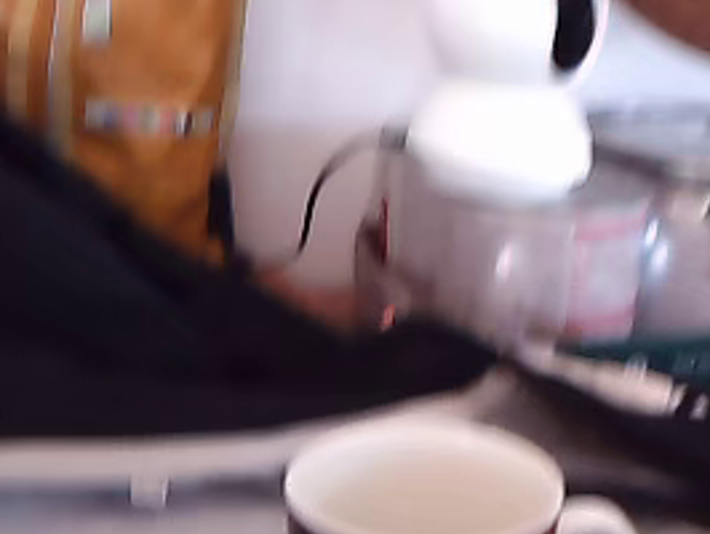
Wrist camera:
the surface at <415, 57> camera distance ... 74.2 cm.
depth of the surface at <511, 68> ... 52.6 cm.
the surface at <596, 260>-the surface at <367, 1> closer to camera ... The surface at <596, 260>.
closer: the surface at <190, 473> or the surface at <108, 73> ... The surface at <190, 473>.
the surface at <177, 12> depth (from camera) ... 58.0 cm.
